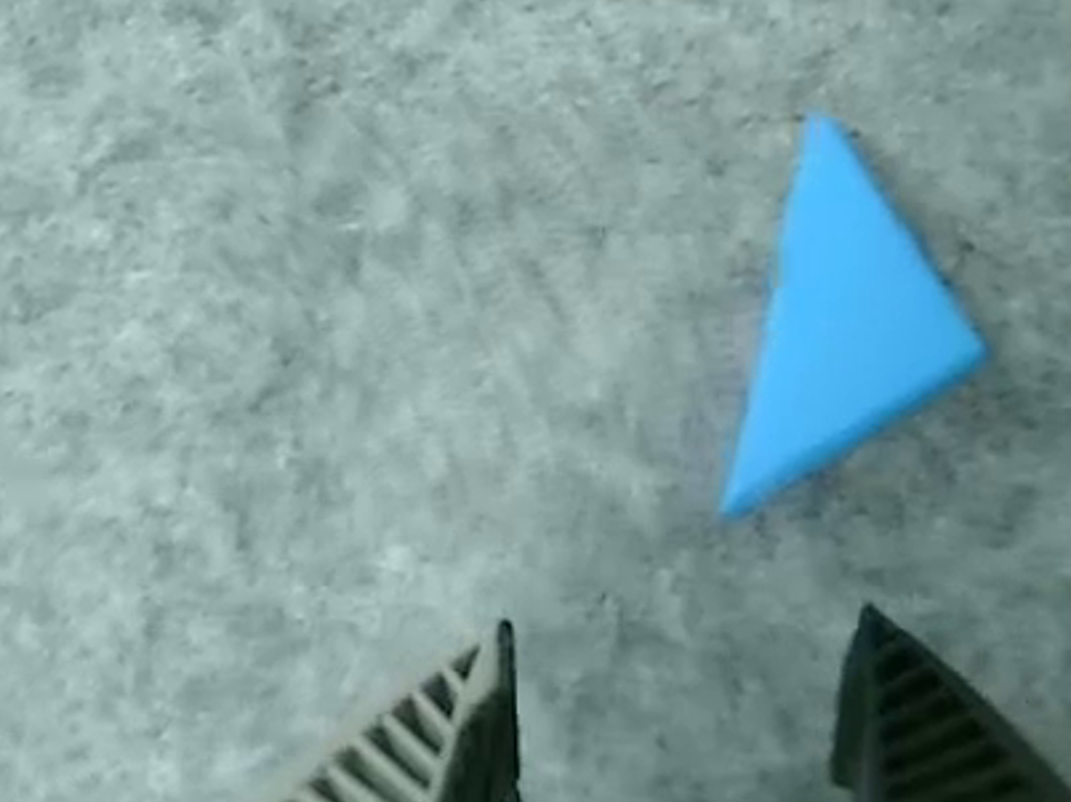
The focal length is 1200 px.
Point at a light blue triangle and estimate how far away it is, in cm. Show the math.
Location: (845, 318)
Endpoints: (765, 314), (978, 360)
Span in the image = sqrt((978 - 765)^2 + (360 - 314)^2) = 218 px
True span ≈ 2.5 cm
Distance = focal length * true span / span in the image = 1200 * 2.5 / 218 = 13.8 cm
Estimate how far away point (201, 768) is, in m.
0.149
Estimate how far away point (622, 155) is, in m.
0.152
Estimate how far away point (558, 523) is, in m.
0.145
